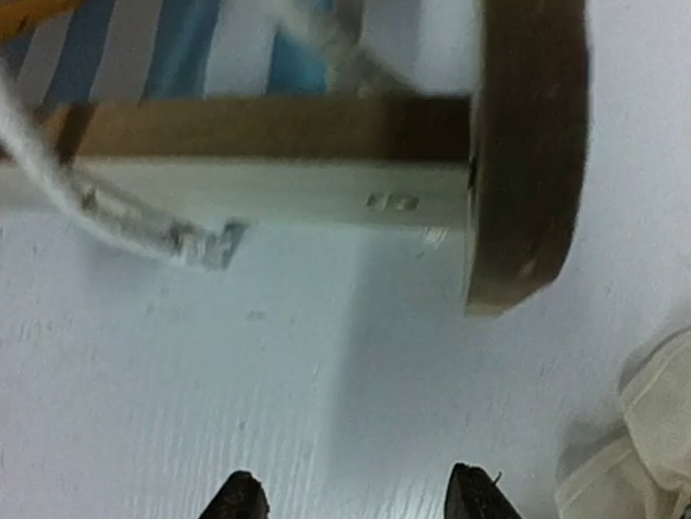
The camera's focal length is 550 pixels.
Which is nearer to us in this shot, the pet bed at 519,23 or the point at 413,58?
The pet bed at 519,23.
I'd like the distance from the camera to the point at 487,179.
0.061 m.
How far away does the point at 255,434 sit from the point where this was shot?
0.205 m.
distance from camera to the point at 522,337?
0.189 m.
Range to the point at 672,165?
0.185 m.
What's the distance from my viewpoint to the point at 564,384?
0.184 m.
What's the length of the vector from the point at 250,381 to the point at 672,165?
0.184 m.
